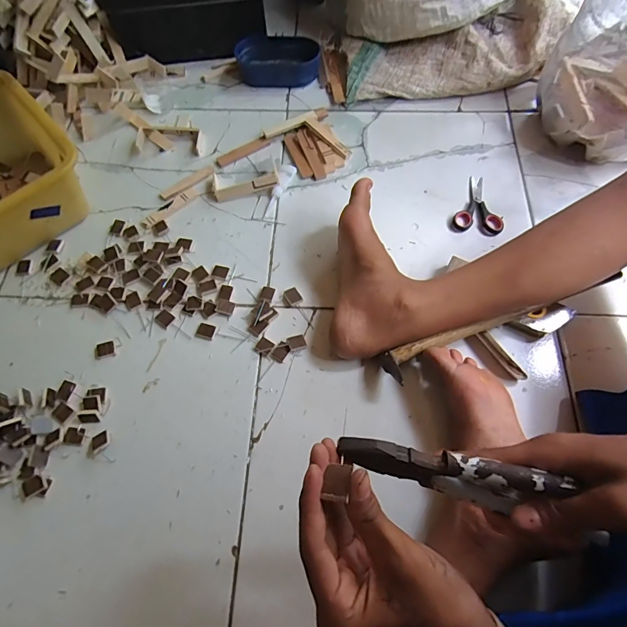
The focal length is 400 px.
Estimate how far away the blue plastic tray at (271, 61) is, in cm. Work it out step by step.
Opposite edges: (236, 60), (319, 62)
Actual size ≈ 15.8 cm
Size in the image = √((319 - 236)² + (62 - 60)²) = 83 px
Distance = focal length · actual size / size in the image = 400 · 15.8 / 83 = 76.1 cm
